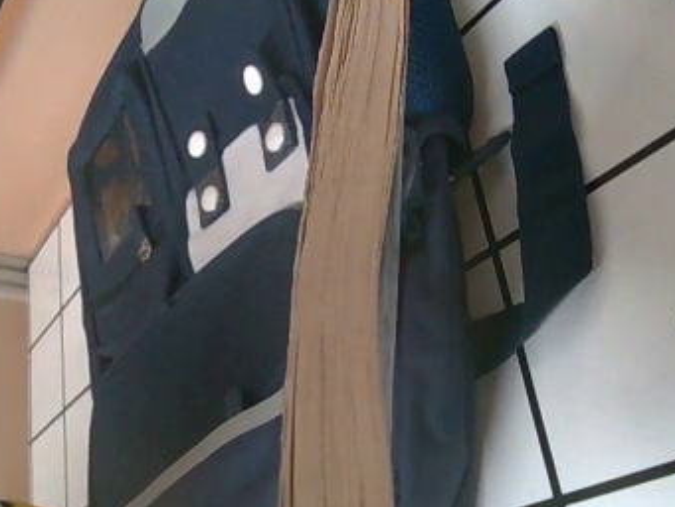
Query: As seen in the photo, which lies farther from the camera: pixel (341,436) or pixel (101,256)? Tell me briefly.
Result: The farther one is pixel (101,256).
Query: the depth at pixel (167,436)? Tell me briefly.
Result: 0.379 meters, roughly.
Query: Could you work out the distance between pixel (341,436) and pixel (10,248)? Tell me briefly.
Result: Around 0.890 meters, point to point.
Query: How far is pixel (10,248) from where the picture was taken? Tell me briefly.
Result: 0.880 meters, roughly.
Query: What's the distance to pixel (660,436) from the camera position? Tell me briefly.
Result: Estimated at 0.241 meters.
Query: Between pixel (660,436) and pixel (167,436), what's the distance? Tell me briefly.
Result: Estimated: 0.234 meters.
